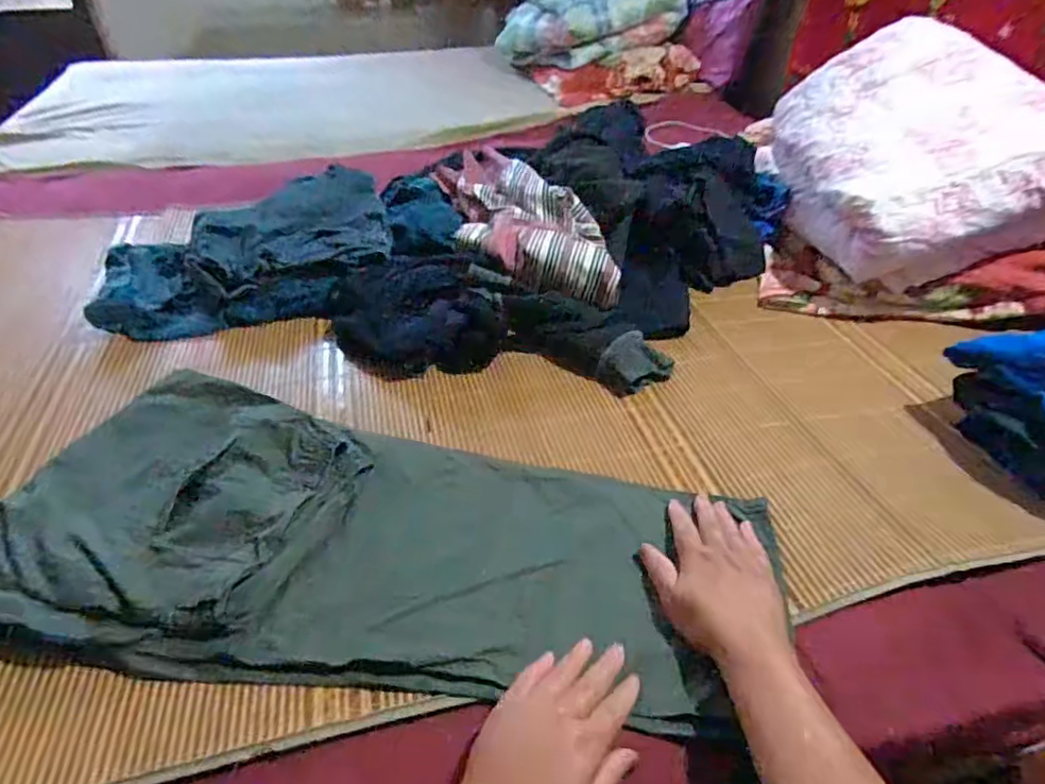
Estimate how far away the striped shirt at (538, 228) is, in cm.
90.2
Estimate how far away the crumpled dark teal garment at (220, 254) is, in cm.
88.7
